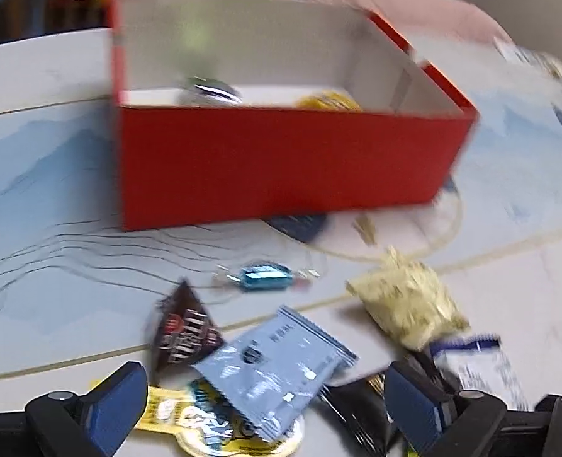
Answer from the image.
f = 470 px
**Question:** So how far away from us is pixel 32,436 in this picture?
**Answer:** 3.2 inches

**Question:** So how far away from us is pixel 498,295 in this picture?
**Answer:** 14.6 inches

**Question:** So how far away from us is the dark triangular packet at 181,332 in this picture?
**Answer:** 10.0 inches

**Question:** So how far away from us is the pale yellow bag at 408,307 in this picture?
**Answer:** 11.9 inches

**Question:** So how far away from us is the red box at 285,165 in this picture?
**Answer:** 13.2 inches

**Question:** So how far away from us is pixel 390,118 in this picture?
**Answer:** 12.8 inches

